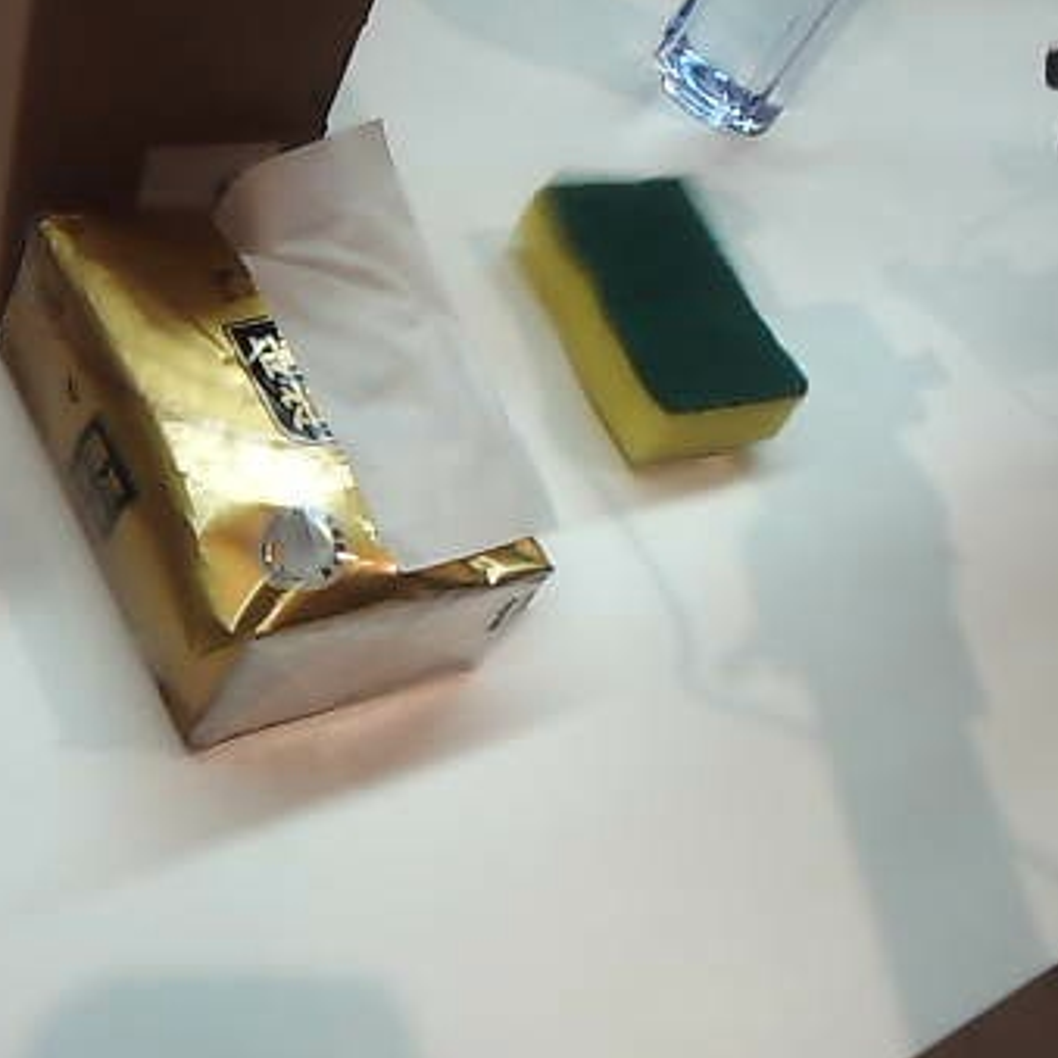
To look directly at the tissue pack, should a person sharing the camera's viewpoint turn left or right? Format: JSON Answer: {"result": "left"}
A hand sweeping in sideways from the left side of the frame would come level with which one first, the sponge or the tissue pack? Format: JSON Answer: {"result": "the tissue pack"}
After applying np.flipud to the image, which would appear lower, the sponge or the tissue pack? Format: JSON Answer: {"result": "the sponge"}
